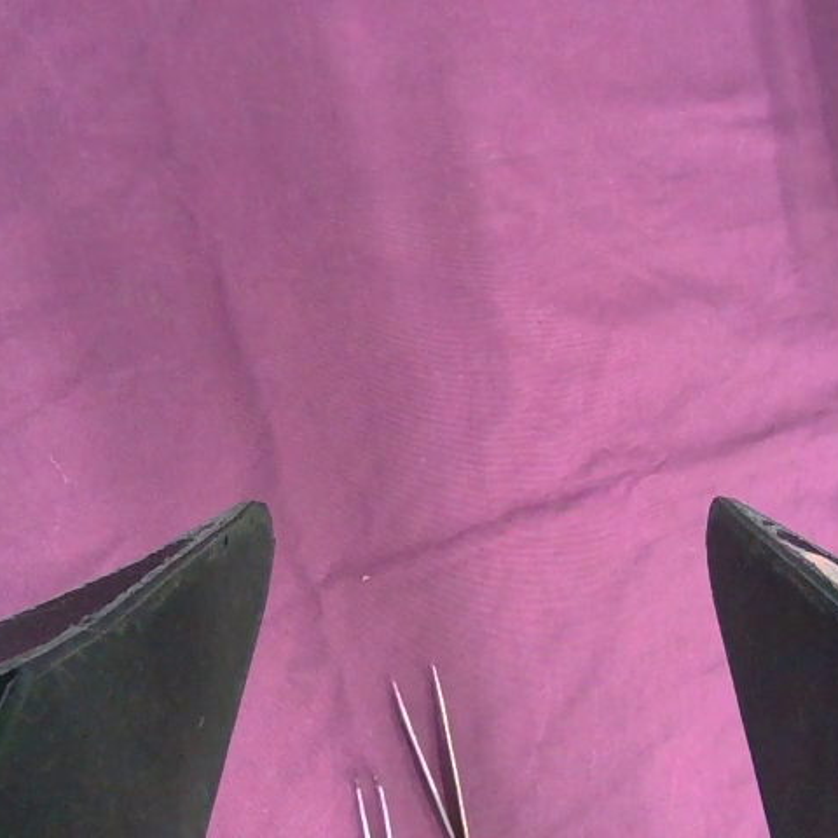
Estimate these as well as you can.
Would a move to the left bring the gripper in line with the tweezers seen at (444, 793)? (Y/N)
Y.
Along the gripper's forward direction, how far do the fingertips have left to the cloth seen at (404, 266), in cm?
14.8 centimetres along the approach axis.
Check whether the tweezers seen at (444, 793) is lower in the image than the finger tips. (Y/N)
Y.
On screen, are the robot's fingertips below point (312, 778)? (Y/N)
N.
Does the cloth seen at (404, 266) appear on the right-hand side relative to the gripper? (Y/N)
N.
